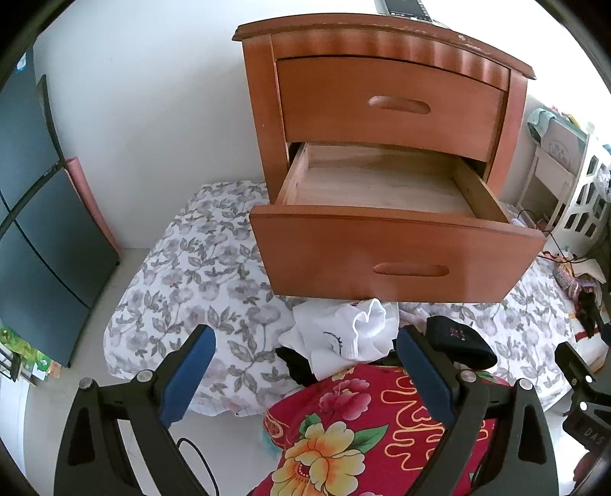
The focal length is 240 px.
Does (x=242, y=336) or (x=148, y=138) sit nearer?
(x=242, y=336)

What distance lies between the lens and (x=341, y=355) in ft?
0.954

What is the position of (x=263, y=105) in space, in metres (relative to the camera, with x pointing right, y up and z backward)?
(-0.065, 0.251, -0.309)

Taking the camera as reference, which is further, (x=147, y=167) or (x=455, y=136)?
(x=147, y=167)

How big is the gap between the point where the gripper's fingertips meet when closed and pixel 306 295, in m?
0.204

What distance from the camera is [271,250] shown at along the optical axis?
0.897ft

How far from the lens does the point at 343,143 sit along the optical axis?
44.8cm

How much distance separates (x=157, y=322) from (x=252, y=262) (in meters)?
0.279

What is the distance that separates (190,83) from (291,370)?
90.4 centimetres

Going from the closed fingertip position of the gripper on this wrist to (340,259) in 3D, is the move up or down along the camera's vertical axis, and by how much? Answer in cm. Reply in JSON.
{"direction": "up", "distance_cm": 3.8}

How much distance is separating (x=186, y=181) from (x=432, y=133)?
94.6 cm

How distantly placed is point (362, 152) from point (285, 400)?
1.647ft

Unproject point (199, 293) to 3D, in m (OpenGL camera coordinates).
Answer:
(-0.245, -0.073, -0.506)

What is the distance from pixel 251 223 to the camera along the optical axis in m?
0.244

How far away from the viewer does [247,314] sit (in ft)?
1.520

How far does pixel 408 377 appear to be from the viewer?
0.220 meters

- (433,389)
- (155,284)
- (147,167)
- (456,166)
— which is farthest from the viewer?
(147,167)

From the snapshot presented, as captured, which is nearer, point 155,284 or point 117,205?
point 155,284

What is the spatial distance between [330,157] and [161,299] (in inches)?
20.58

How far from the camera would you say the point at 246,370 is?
38.3 cm

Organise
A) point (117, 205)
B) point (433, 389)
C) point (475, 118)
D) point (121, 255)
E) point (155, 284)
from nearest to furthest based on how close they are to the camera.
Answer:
point (433, 389), point (475, 118), point (155, 284), point (117, 205), point (121, 255)

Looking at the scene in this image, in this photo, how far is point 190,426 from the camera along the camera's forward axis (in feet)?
2.225

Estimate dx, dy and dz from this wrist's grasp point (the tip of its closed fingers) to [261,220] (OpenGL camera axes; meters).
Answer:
(-0.045, 0.078, -0.110)

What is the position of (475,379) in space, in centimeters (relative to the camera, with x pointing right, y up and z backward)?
(6.2, -4.3, -6.0)

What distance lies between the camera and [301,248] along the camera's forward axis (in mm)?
264

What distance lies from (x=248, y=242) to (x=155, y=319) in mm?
312

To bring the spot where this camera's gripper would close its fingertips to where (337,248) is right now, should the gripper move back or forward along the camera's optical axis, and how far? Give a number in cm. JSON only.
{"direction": "forward", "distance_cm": 12.5}
